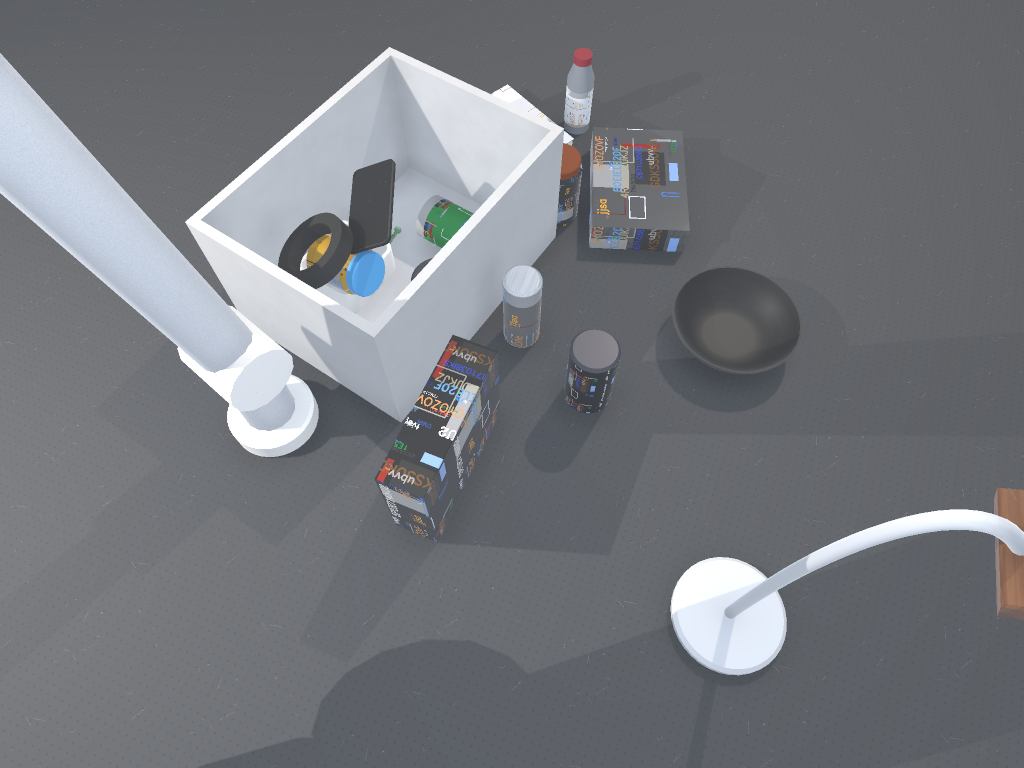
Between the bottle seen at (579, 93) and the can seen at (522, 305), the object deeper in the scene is the bottle.
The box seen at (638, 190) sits 113.0 centimetres from the camera.
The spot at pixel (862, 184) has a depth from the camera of 120.5 centimetres.
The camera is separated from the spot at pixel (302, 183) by 100.8 centimetres.
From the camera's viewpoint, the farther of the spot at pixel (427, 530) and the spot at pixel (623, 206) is the spot at pixel (623, 206).
